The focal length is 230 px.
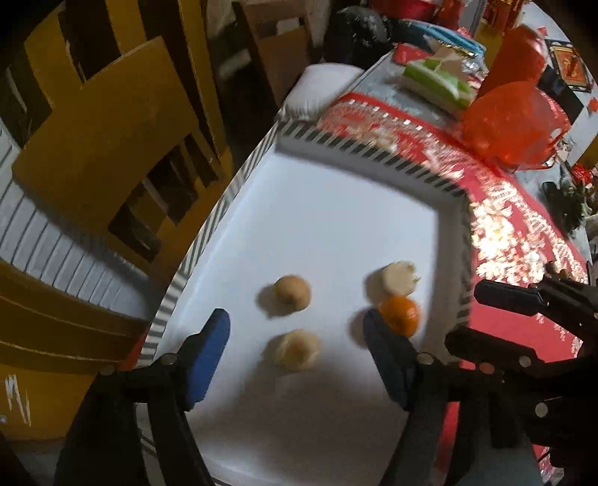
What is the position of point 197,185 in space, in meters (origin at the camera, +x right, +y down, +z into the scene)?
(-0.330, -0.220, 0.689)

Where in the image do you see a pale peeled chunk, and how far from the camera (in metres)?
[391, 282], 0.168 metres

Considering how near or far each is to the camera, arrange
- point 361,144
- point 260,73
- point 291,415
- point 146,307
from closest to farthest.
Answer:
point 291,415
point 361,144
point 260,73
point 146,307

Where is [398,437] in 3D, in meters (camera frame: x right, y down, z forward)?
(0.085, 0.156, 0.131)

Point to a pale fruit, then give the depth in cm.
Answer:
(296,349), 14.9 cm

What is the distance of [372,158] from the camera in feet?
0.711

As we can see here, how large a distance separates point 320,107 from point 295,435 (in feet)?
2.384

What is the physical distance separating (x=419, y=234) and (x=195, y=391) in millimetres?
224

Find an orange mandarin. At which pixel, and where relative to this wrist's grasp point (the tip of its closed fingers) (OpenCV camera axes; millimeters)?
[399, 315], offset (74, 11, 17)

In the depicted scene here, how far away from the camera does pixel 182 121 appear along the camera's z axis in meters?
0.424

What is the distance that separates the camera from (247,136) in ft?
2.655

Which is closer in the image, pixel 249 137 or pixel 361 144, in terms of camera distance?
pixel 361 144

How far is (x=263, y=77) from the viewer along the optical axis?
52.7 cm

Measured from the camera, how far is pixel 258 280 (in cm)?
18.6

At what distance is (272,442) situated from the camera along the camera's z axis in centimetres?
13.3

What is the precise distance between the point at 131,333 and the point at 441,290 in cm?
81.3

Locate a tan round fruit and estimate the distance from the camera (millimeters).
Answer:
[292, 298], 158 millimeters

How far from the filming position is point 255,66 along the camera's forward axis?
490 mm

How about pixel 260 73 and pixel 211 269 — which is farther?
pixel 260 73

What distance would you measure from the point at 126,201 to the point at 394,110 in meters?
0.624

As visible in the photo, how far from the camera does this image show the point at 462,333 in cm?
8.8

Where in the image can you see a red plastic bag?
[512,119]
